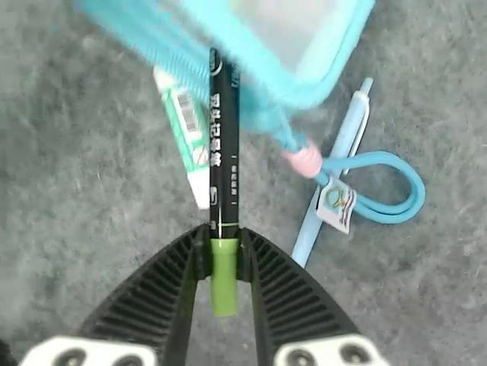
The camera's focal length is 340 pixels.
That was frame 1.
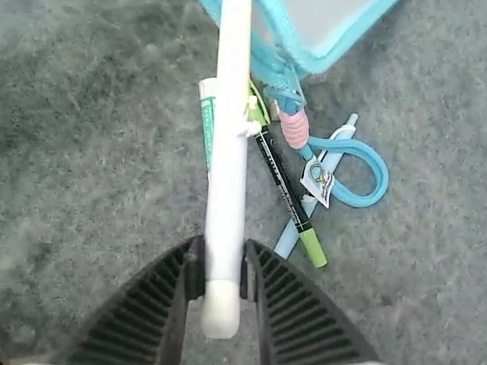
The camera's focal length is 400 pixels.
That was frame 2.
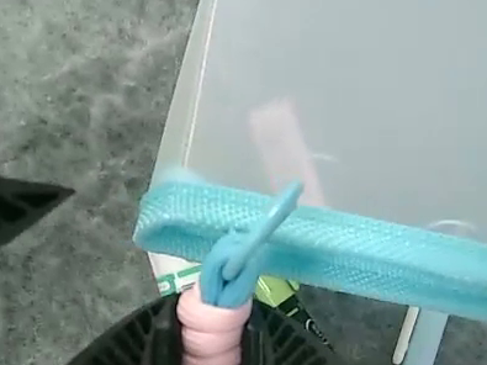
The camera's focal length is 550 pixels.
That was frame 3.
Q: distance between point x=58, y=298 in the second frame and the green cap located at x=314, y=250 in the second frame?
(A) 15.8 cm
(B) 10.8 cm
A
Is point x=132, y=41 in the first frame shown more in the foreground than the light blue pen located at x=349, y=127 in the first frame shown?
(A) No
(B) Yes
B
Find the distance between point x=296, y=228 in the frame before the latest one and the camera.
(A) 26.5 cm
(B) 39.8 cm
A
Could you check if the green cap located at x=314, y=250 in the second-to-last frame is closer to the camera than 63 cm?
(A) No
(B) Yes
B
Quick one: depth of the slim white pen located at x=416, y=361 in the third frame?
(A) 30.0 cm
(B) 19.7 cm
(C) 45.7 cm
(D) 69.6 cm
B
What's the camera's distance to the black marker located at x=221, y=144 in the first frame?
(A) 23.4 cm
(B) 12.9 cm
B
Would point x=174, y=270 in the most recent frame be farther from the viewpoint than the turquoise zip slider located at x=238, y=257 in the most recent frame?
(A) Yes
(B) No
A
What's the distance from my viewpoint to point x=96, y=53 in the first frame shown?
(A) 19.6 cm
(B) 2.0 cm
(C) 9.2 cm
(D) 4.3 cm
A
